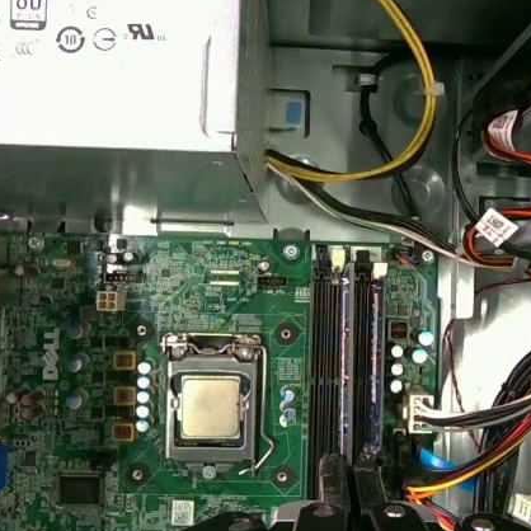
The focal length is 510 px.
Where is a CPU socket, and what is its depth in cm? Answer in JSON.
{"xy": [216, 371], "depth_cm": 25.9}
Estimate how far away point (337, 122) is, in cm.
28.0
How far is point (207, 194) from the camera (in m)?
0.189
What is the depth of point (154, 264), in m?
0.263
